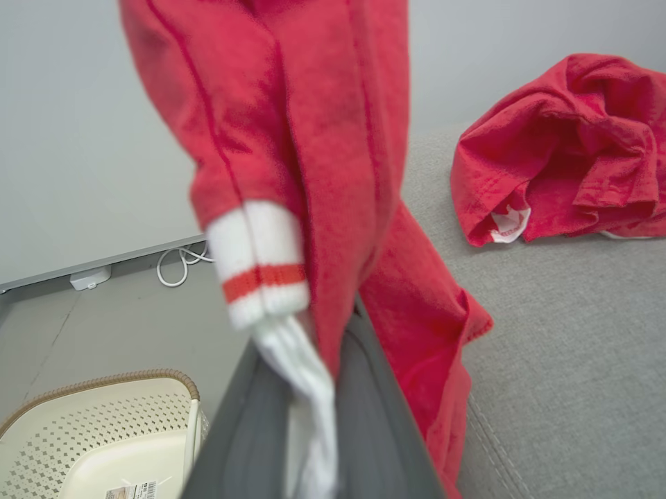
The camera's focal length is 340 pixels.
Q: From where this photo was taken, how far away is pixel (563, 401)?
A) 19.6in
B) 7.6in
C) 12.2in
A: B
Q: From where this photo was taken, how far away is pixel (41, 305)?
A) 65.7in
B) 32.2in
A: B
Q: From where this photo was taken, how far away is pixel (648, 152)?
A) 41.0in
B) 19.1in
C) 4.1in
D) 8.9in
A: D
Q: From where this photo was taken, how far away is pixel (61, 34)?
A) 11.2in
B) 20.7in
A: B
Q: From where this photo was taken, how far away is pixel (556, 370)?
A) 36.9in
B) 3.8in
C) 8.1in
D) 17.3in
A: C
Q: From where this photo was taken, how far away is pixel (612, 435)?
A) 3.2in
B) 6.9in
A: B
